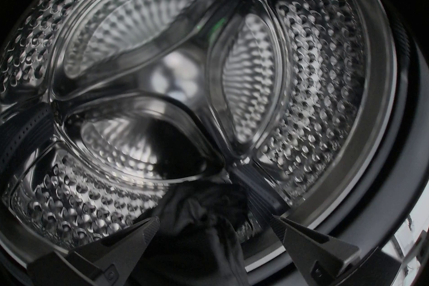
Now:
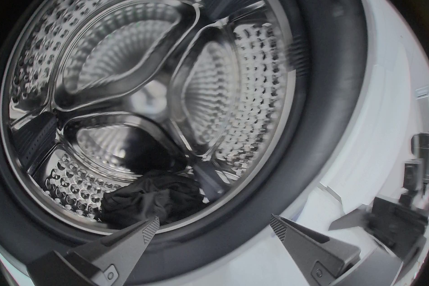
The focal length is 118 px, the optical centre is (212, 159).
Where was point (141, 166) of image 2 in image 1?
[165, 169]
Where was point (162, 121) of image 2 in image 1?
[196, 108]
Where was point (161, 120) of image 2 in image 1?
[194, 106]
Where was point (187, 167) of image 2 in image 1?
[223, 172]
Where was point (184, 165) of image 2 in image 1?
[219, 168]
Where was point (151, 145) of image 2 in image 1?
[178, 143]
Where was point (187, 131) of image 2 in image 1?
[226, 123]
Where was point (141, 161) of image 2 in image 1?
[165, 163]
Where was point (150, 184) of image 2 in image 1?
[180, 198]
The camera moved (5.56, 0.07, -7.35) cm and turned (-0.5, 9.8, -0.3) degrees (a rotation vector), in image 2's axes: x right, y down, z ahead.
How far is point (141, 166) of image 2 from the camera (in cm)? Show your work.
Match in image 1: (165, 169)
Lens distortion: too large to triangulate
Depth ≈ 31.1 cm
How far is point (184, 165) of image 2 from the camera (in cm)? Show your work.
Match in image 1: (219, 168)
Lens distortion: small
With the camera's turn undone = (219, 168) rotated by (0.5, -9.8, 0.3) degrees = (199, 167)
Disparity in x = 199 - 184 = 15 px
Pixels from centre = 199 - 212 = -13 px
Depth = (focal length × move right - pixels from centre × move ahead) / disparity = (118 × 5.56 - (-13) × (-7.35)) / 15 = (656.08 - 95.55) / 15 = 560.53 / 15 = 37.4 cm
